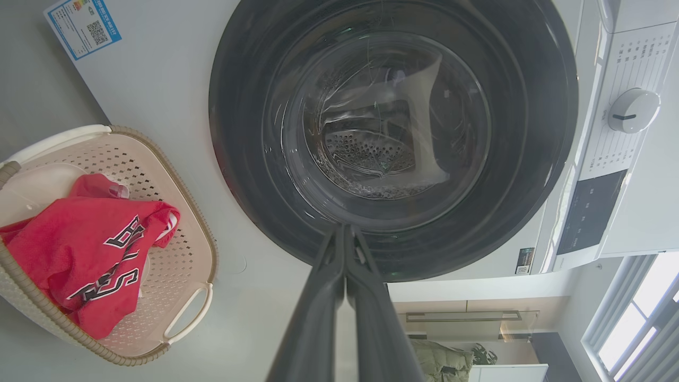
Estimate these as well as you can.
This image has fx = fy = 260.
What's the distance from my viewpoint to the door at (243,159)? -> ~13.6 inches
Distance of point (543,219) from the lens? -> ~14.5 inches
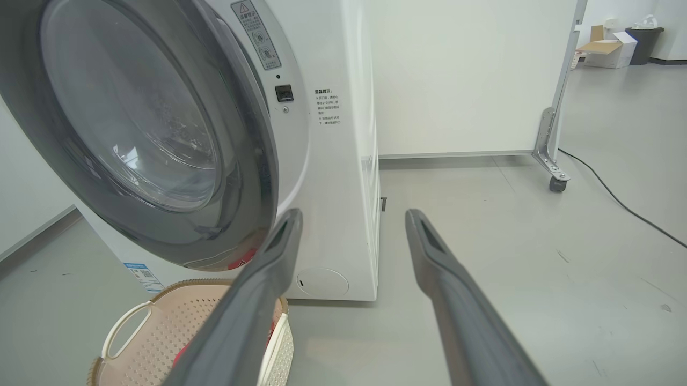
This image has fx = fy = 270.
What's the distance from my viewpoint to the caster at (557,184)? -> ~31.4 inches
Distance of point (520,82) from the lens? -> ~30.4 inches
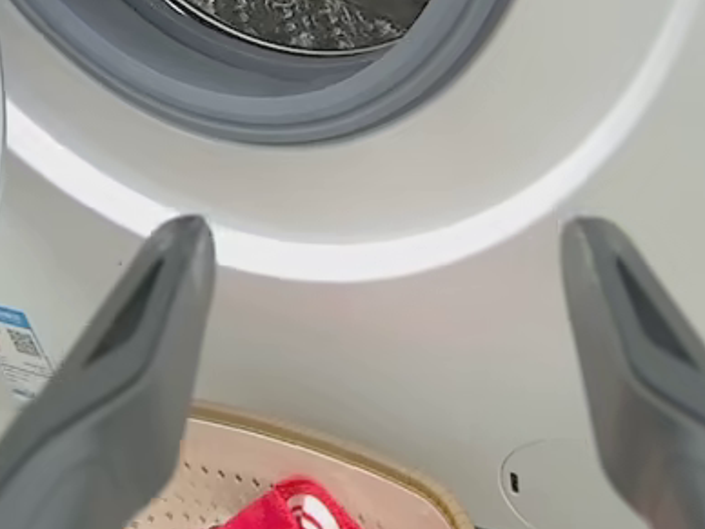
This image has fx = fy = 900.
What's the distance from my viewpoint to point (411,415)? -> ~20.2 inches
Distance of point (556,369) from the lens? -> ~17.7 inches
